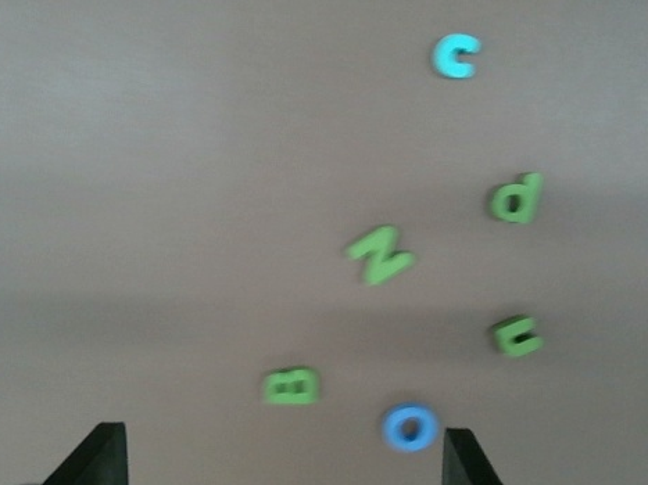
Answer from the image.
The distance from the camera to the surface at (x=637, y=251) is 13.8 inches.
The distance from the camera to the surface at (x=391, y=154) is 13.3 inches.
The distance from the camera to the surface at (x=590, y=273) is 13.9 inches.
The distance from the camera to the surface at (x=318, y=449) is 14.7 inches.
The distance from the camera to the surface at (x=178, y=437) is 14.6 inches.
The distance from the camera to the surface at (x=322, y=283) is 13.9 inches.
